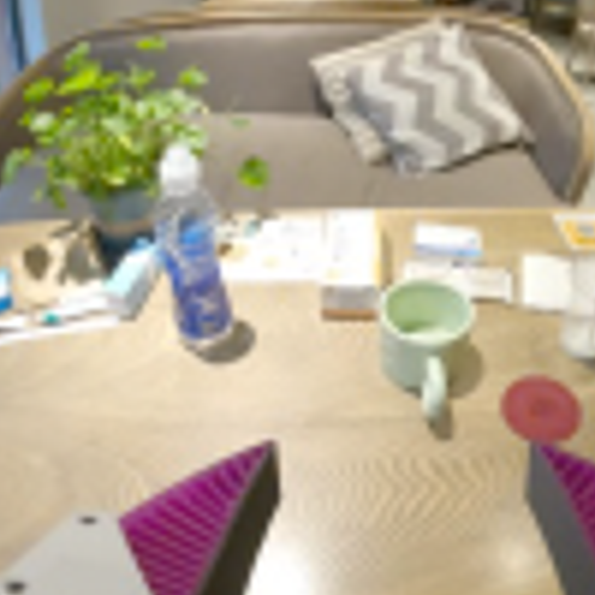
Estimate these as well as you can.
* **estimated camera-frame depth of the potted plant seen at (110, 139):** 0.63 metres
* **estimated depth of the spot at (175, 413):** 0.55 metres
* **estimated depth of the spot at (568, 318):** 0.55 metres
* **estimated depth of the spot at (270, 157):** 1.41 metres
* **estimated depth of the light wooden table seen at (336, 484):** 0.47 metres
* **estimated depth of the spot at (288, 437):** 0.52 metres
